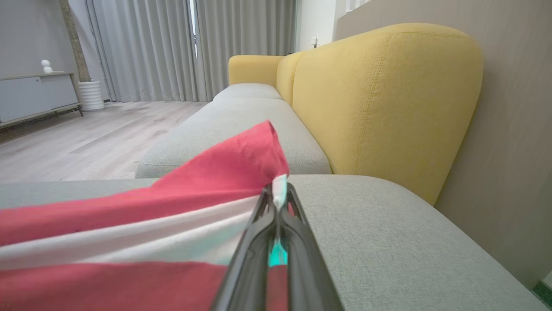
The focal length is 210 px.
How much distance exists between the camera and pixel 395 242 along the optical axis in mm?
267

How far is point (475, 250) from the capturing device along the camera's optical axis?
274 millimetres

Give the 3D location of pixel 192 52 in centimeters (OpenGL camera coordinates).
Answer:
(-126.8, 182.0, -317.8)

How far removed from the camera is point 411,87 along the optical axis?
0.47 m

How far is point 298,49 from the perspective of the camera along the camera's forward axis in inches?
114.21

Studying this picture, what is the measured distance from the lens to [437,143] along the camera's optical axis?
532mm

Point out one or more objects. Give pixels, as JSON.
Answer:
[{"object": "shorts", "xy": [215, 172]}]

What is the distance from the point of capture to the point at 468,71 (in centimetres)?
45.9

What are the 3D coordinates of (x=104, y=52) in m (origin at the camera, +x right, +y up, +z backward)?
(-2.559, 1.792, -3.051)

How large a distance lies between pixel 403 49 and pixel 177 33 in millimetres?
3588

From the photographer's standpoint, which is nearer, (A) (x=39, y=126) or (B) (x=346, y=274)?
(B) (x=346, y=274)

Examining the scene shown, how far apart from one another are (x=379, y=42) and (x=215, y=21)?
11.035 feet

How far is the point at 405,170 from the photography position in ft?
1.84

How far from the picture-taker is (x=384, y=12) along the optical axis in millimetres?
930

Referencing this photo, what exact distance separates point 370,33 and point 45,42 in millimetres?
3506

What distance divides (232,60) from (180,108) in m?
0.98

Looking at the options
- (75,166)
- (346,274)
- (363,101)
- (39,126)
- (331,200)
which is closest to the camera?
(346,274)

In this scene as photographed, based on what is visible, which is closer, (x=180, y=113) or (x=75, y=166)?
(x=75, y=166)
